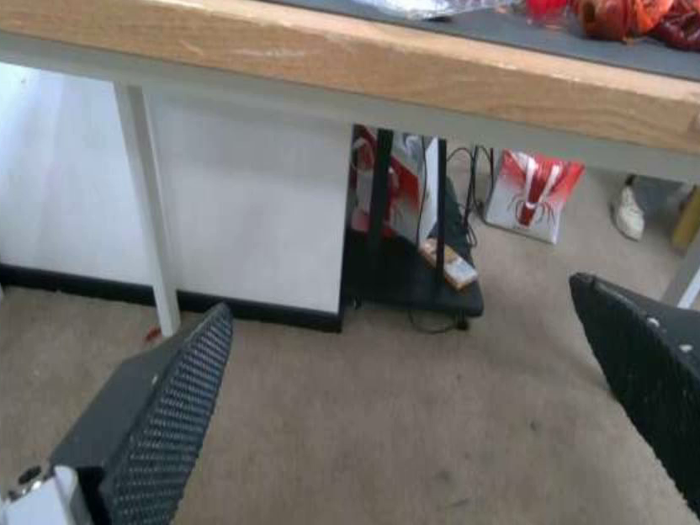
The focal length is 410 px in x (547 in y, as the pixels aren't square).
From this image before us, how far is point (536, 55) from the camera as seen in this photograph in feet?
0.691

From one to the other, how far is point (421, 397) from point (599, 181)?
1631mm

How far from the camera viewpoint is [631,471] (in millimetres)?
916

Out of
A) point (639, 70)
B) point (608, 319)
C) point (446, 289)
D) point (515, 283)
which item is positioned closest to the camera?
point (608, 319)

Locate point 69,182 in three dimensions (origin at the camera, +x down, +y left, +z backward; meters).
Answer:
(-0.141, 0.660, -0.982)

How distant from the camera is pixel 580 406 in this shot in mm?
1034

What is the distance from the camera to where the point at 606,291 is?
0.096 metres

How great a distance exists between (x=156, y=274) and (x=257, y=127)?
14.03 inches

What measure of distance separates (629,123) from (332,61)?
0.148 meters

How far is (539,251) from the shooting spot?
152.9cm

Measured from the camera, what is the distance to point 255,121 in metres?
0.891

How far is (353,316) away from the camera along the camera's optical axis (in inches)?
46.14

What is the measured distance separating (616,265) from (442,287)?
831mm

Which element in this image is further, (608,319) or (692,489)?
(608,319)

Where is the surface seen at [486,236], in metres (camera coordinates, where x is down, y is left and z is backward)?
(-0.072, -0.533, -1.549)

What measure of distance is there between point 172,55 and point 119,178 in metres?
0.896

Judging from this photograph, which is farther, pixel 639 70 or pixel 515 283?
pixel 515 283

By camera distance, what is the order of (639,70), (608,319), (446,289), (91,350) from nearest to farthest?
(608,319)
(639,70)
(91,350)
(446,289)

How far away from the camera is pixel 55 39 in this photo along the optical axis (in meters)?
0.201

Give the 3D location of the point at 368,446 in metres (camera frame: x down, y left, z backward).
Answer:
(0.307, -0.046, -0.898)

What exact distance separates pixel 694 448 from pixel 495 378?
1074 mm

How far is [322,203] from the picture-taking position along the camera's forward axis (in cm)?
96.5
